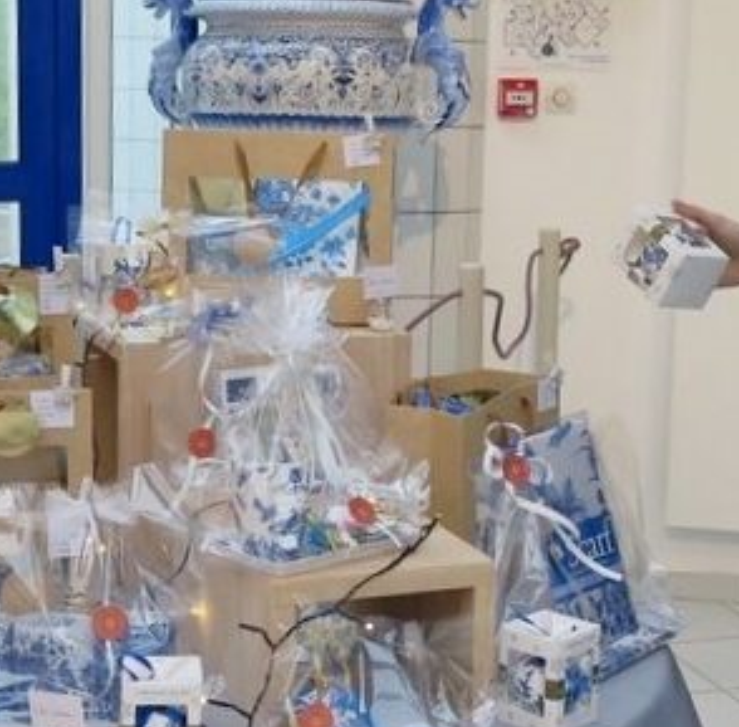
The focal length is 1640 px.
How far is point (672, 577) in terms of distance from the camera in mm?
4189

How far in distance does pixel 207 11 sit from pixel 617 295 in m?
1.60

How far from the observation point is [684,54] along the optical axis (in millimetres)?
3966

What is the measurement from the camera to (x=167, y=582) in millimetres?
1733

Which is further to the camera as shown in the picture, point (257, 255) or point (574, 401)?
point (574, 401)

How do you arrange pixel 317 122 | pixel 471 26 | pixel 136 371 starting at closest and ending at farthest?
pixel 136 371 < pixel 317 122 < pixel 471 26

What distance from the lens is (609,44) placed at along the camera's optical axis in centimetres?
398

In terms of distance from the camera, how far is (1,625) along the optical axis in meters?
1.61

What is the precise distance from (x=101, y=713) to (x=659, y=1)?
9.32 feet

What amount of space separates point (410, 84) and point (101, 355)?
1.06 metres

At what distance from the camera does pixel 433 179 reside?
12.9 feet

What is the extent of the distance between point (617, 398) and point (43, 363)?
236cm

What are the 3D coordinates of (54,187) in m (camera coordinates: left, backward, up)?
(0.79, -4.06, 0.44)

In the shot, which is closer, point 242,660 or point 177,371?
point 242,660

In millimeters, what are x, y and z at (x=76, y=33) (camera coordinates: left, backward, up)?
(723, -4001, 813)

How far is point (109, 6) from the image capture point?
4.01m

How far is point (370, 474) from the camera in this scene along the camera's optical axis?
1848mm

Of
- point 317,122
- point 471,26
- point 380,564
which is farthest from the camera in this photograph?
point 471,26

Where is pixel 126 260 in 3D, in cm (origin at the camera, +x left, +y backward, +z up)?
(32, -215, 14)

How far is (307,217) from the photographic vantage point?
2346mm

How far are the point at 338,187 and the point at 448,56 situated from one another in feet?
2.55

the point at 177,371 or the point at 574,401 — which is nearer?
the point at 177,371

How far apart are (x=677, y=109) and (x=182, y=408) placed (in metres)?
2.37
